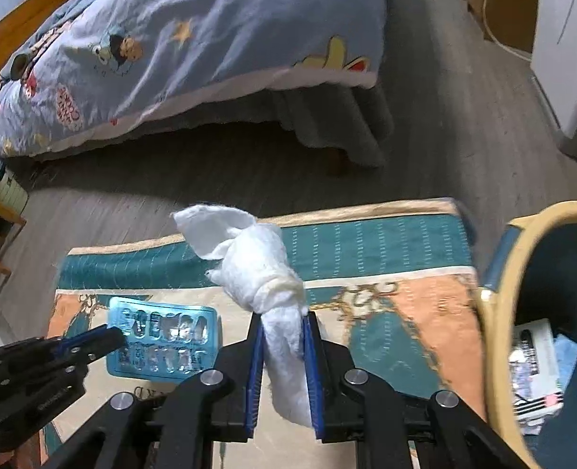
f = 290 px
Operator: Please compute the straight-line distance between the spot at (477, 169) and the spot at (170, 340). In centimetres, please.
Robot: Roughly 62.1 centimetres.
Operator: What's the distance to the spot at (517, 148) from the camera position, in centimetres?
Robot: Roughly 51.1 centimetres.
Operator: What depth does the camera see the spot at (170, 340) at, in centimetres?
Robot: Roughly 21.2 centimetres.
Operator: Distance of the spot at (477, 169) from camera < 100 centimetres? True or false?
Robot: True.
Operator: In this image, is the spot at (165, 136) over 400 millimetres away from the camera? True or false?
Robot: True.
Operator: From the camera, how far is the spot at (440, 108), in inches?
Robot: Roughly 24.6 inches.
